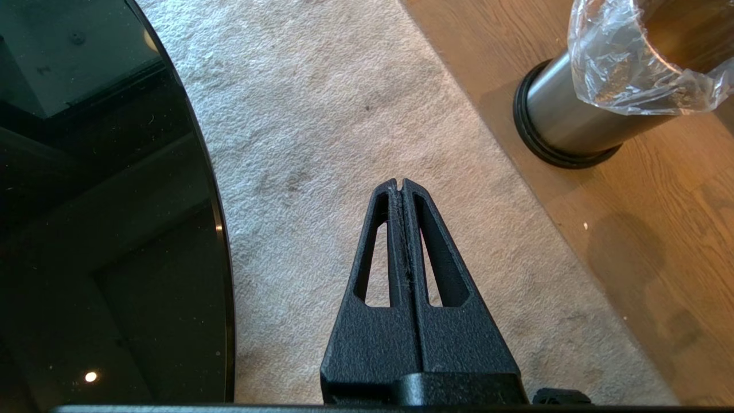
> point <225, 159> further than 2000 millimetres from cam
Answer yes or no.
no
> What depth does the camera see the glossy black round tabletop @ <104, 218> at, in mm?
246 millimetres from the camera.
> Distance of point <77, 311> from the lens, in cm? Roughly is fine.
Looks like 24 centimetres.
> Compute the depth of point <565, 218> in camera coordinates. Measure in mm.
Its depth is about 709 millimetres.
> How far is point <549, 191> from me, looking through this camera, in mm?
Maybe 717 millimetres.
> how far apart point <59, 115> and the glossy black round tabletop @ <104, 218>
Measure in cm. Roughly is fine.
approx 8 centimetres
